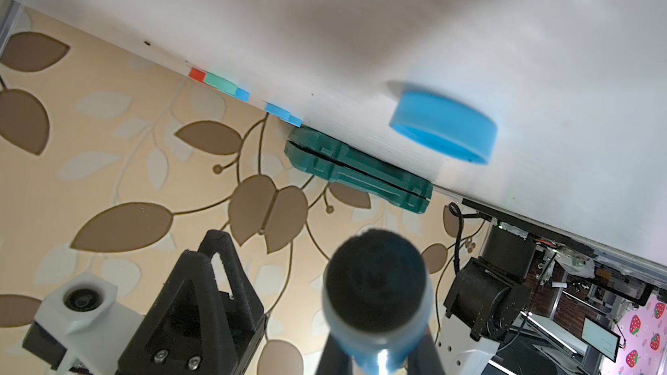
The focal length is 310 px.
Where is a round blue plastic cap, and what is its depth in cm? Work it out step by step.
Location: (434, 120)
Opposite edges: (397, 105), (493, 146)
Size in pixels = √((493 - 397)² + (146 - 105)²) = 104 px
Real size ≈ 2.4 cm
Distance = focal length × real size / size in pixels = 310 × 2.4 / 104 = 7.2 cm
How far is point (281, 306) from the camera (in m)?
0.617
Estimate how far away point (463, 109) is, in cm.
6.8
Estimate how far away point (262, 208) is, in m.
0.596
